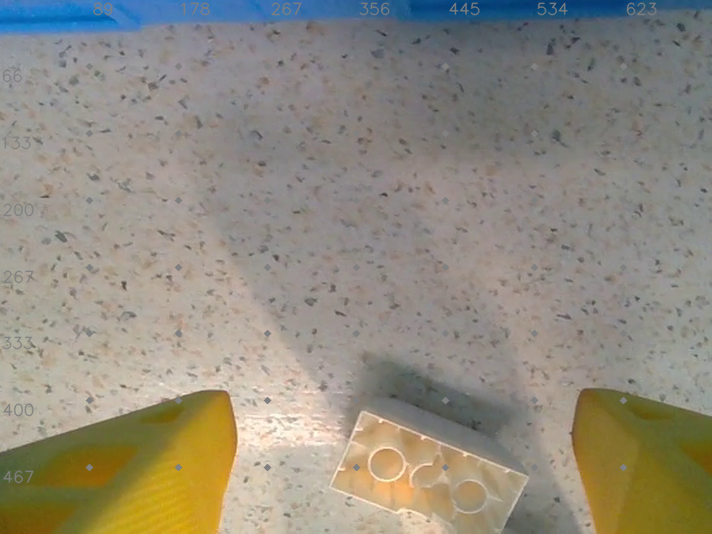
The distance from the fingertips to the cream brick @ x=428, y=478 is 0.102m.
